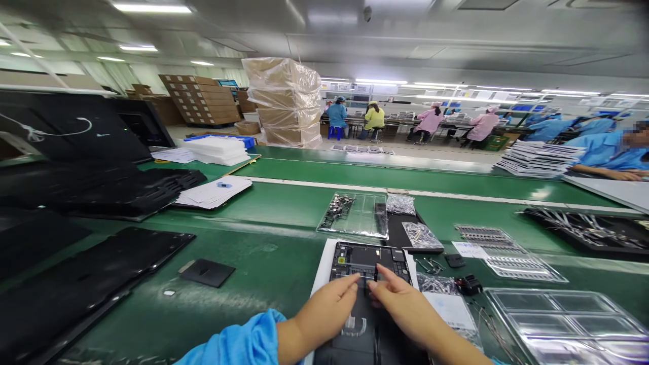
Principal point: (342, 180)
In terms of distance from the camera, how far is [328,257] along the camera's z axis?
0.364 metres

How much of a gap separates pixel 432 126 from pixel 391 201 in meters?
4.407

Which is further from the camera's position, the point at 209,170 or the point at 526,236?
the point at 209,170

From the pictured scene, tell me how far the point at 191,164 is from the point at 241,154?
269 mm

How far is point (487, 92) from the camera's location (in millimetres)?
3407

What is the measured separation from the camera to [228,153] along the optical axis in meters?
0.901

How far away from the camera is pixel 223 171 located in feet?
2.739

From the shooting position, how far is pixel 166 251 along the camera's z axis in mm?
407

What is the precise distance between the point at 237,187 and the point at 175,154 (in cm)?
72.2

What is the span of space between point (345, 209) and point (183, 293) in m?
0.473

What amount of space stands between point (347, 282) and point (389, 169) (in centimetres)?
86.6

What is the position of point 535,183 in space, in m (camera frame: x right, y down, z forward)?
(1.428, 0.026, 1.164)

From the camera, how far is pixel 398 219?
0.554 meters

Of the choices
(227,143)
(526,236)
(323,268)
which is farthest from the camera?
(227,143)

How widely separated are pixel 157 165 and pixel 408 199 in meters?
1.312

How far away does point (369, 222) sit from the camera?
0.539 metres

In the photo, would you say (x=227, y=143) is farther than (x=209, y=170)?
Yes

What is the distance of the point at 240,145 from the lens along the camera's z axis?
979 mm

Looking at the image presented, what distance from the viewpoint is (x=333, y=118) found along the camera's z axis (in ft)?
12.547

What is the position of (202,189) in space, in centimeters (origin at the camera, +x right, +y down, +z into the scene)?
(-58.7, 4.7, 66.0)

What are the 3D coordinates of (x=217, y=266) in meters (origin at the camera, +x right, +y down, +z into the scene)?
(-0.311, 0.281, 0.389)

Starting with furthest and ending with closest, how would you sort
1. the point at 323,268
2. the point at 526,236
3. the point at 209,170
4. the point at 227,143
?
the point at 227,143, the point at 209,170, the point at 526,236, the point at 323,268
